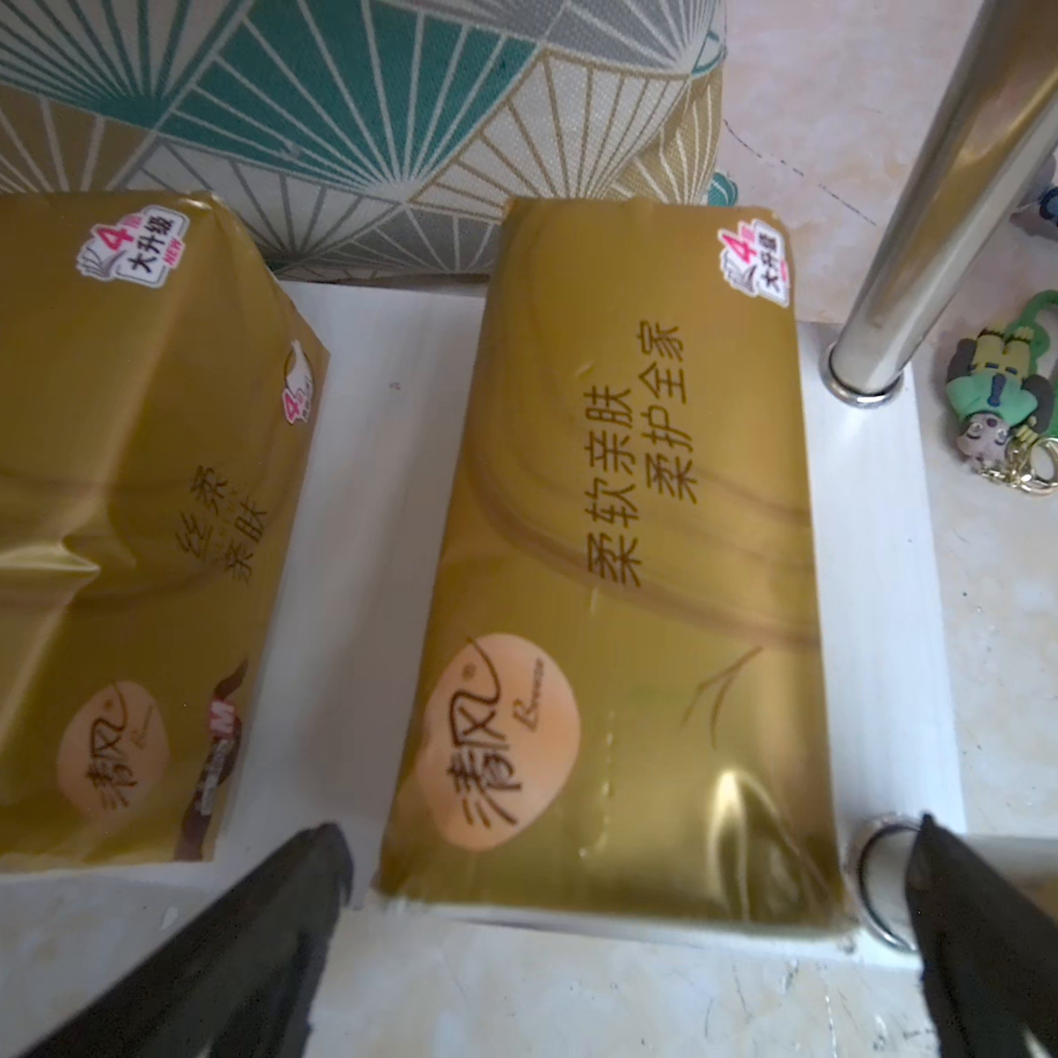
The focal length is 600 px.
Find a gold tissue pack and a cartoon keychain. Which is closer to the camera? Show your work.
Gold tissue pack: at (617, 780), depth ≈ 9.7 cm
Cartoon keychain: at (1005, 402), depth ≈ 27.7 cm
Comparison: 9.7 < 27.7
Closer to the camera: gold tissue pack
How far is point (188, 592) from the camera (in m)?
0.149
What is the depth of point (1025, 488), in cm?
27.7
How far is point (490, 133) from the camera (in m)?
0.208
